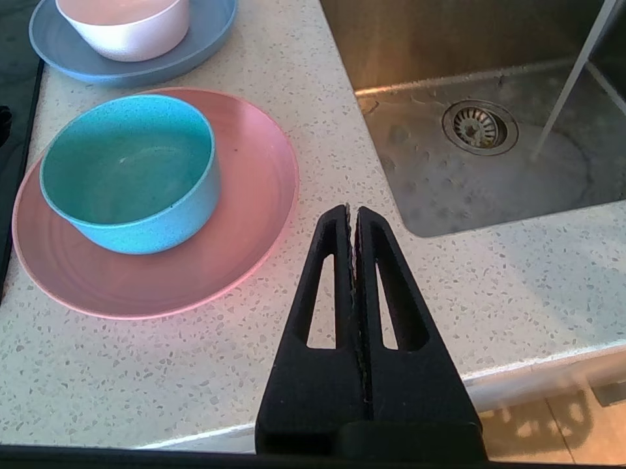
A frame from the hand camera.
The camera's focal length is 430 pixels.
Q: If this image were displayed normally, would the teal bowl located at (x=130, y=176) show up on the left or right half?
A: left
Q: If a printed copy of the photo were rotated by 180 degrees once, where would the blue-grey plate located at (x=60, y=46) be, right or left?
A: right
